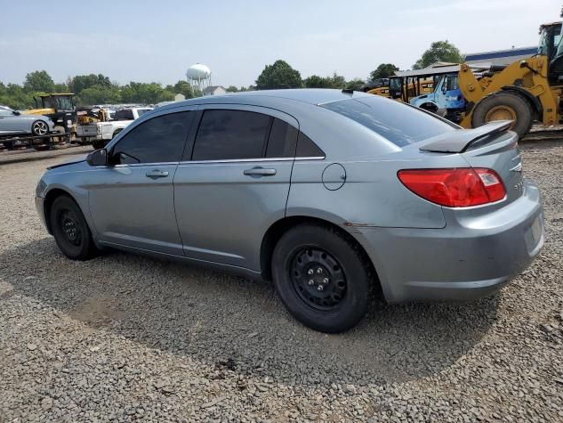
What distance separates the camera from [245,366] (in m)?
2.69

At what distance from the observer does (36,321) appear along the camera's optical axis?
342cm

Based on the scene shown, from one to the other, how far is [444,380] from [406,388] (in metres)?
0.23

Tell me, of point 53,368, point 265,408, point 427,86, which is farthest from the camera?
point 427,86

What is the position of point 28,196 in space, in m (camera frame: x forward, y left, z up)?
(9.01, 5.25, 0.31)

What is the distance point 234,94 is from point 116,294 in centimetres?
202

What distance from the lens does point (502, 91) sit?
1128cm

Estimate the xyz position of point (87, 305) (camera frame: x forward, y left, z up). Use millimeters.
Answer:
(3667, 1640, -790)

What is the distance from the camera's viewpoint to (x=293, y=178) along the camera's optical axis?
2.85 metres

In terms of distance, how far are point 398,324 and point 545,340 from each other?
2.91ft

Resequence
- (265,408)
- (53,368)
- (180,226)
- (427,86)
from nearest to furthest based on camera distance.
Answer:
(265,408), (53,368), (180,226), (427,86)

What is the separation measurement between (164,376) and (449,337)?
1824 millimetres

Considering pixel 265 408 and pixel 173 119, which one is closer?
pixel 265 408

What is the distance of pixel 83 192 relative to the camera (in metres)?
4.32

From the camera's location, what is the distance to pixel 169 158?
3.65 m

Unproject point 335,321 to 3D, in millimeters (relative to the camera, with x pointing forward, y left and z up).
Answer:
(2858, -358, -727)

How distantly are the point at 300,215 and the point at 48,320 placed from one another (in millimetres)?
2228

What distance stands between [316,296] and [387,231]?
746mm

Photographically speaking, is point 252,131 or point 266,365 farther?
point 252,131

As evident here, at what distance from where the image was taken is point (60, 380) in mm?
2672

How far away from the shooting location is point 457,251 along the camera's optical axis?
7.78 feet

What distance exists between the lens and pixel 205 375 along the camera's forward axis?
2.63m

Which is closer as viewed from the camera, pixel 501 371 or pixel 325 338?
pixel 501 371
